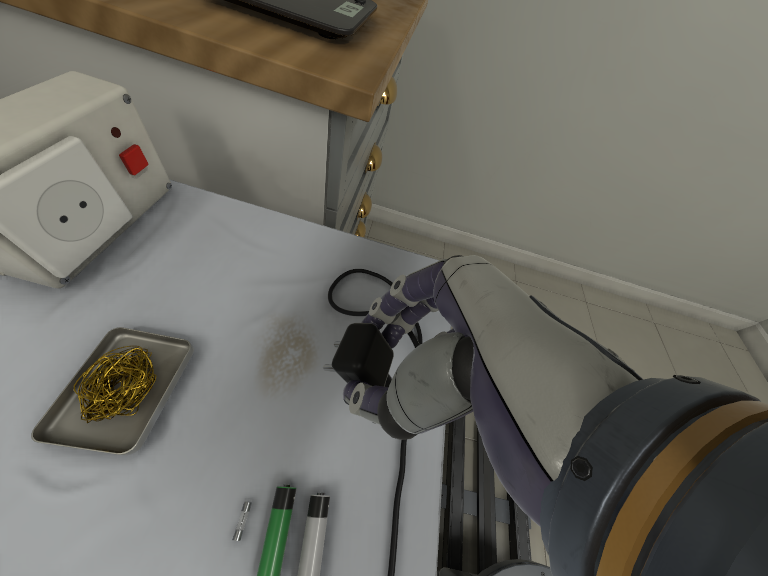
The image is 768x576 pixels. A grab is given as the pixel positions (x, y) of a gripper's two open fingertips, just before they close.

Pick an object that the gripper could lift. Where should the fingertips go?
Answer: [[77, 437], [164, 345]]

